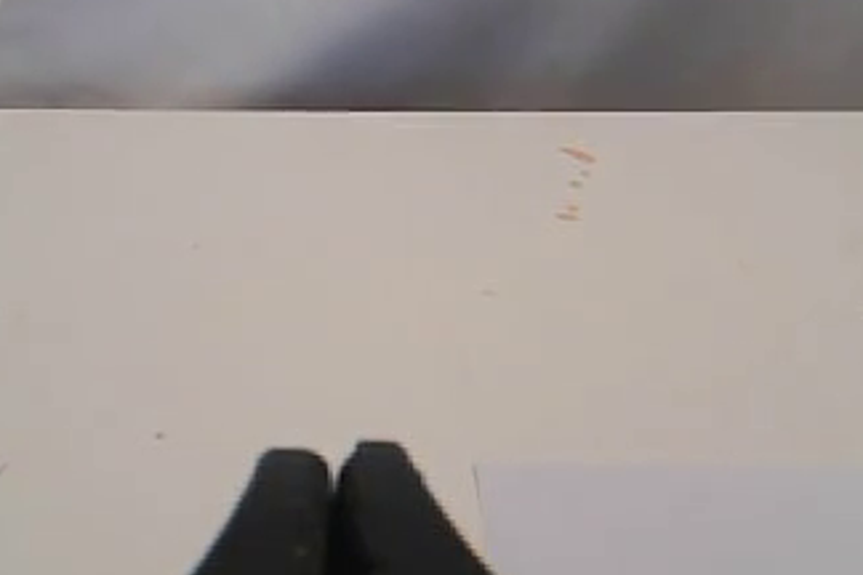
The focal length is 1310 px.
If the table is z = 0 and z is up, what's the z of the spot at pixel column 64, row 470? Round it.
Its height is 0 inches.

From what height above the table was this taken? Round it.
The camera is at 11 inches.

